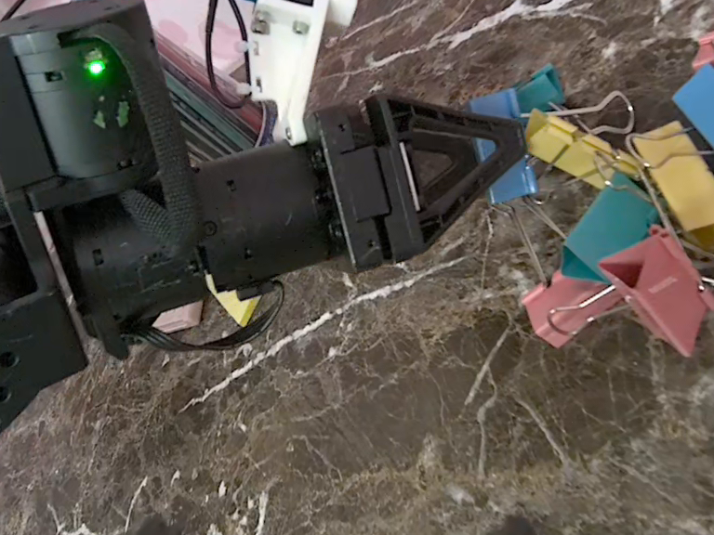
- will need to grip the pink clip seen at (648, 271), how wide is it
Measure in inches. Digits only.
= 1.1
